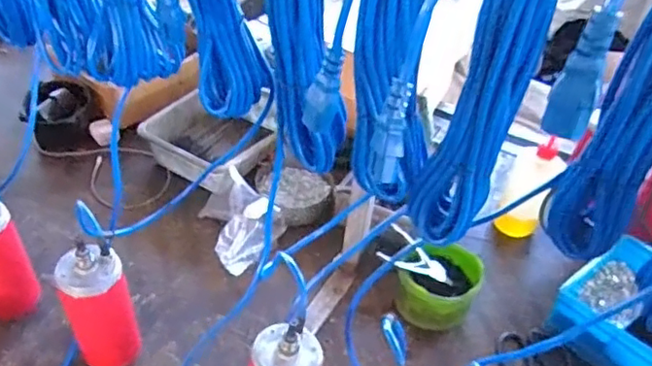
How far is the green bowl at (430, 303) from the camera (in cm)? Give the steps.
Edge pixels: (397, 287), (481, 287)
Real size ≈ 12.6 cm
Size in the image = 481 - 397 = 84 px
Focal length ≈ 580 px
Distance = focal length · real size / size in the image = 580 · 12.6 / 84 = 87.0 cm
